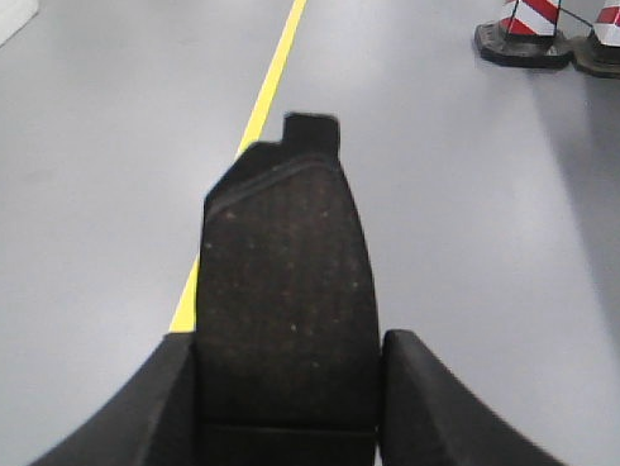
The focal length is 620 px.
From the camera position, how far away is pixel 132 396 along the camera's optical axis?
9.0cm

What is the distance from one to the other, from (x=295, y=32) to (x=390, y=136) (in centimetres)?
95.5

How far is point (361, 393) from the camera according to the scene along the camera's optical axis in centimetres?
13.2

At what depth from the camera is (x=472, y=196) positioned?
74.73 inches

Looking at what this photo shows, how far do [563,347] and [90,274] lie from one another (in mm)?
1149

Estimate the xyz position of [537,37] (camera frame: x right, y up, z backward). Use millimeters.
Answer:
(942, 814, -2632)

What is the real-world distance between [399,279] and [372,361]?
1483mm

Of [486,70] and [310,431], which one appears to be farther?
[486,70]

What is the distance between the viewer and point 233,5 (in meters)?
3.05

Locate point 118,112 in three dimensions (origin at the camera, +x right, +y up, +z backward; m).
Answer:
(-0.685, 0.433, -2.212)

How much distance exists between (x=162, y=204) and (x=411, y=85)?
1.16m

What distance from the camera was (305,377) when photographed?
12.8 centimetres

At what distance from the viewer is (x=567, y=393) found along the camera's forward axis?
4.486ft

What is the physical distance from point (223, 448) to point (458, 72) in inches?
102.20

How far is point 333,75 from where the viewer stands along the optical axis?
98.45 inches

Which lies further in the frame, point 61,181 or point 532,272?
point 61,181

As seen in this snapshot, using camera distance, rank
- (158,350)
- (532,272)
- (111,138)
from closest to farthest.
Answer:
1. (158,350)
2. (532,272)
3. (111,138)

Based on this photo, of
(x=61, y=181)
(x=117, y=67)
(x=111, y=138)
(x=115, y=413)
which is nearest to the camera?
(x=115, y=413)

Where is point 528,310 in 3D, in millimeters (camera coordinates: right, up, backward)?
(529, -189, -1548)

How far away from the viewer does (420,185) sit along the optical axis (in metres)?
1.93

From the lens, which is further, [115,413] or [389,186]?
[389,186]

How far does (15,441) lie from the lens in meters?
1.21

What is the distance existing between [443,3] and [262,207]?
330.1cm
